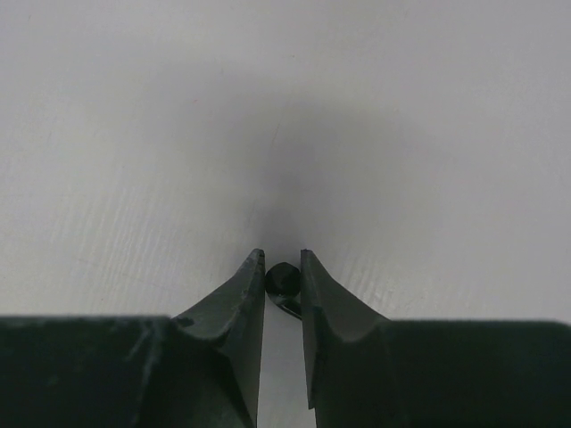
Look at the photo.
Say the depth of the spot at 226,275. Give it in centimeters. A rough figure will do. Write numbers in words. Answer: Fifteen centimetres
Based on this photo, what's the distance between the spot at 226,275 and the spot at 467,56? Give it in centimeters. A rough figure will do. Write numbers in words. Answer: Fifteen centimetres
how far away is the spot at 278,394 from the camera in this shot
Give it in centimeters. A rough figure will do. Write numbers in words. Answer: Fifteen centimetres
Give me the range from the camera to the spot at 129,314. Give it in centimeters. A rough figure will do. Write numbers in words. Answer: Fifteen centimetres
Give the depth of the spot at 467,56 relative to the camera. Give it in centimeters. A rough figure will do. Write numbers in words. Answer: Sixteen centimetres
